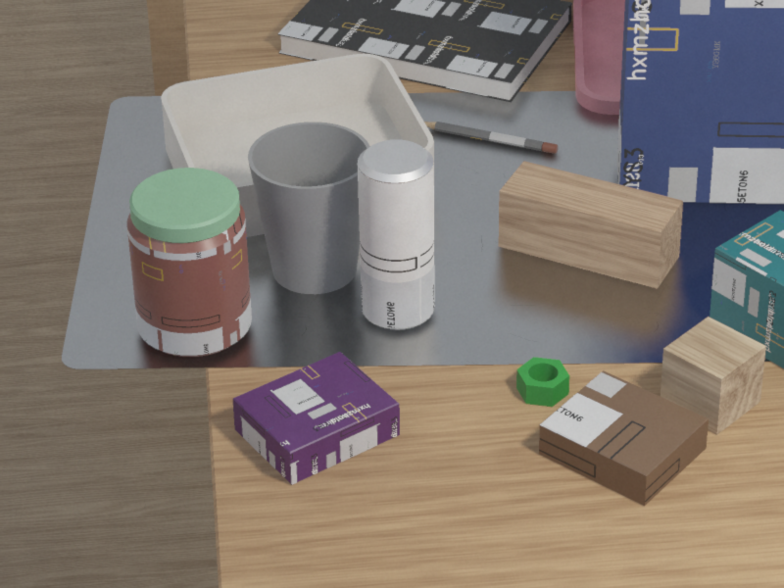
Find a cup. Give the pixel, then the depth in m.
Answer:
(309,216), 1.640 m

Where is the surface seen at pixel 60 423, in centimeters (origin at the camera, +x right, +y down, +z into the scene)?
(-42.8, 16.7, 296.0)

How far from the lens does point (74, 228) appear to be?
3319 mm

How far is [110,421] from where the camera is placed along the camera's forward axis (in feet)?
9.716

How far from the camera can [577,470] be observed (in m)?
1.525

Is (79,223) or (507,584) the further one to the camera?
(79,223)

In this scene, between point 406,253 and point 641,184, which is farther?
point 641,184

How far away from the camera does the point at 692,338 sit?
156.3 cm

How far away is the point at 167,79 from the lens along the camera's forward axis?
129.95 inches

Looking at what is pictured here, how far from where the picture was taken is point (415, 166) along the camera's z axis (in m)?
1.586

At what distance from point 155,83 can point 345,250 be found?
167.7cm

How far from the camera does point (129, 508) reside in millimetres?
2826

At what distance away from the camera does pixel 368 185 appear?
5.206 ft

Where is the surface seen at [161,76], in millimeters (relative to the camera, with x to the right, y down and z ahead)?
(-332, -312, 3297)

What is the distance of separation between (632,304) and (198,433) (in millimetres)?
1343

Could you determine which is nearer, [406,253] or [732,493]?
[732,493]

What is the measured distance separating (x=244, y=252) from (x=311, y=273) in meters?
0.081

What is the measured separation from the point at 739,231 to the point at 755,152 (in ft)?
0.203

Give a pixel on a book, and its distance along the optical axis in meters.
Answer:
(435, 38), 1.956 meters
